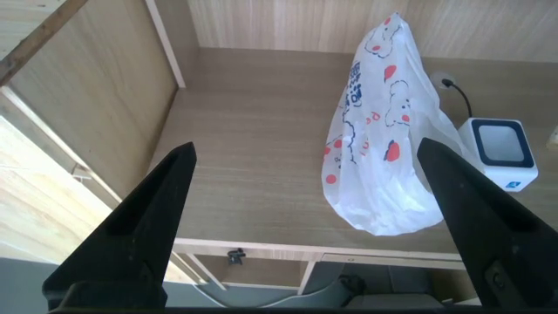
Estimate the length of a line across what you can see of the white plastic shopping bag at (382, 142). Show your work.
Real span ≈ 27.1 cm
Edge pixels: (349, 75), (423, 226)
Span in the image = √((423 − 349)² + (226 − 75)²) = 168 px
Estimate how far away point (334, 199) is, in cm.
43.9
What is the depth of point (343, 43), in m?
0.667
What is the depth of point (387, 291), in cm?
105.4
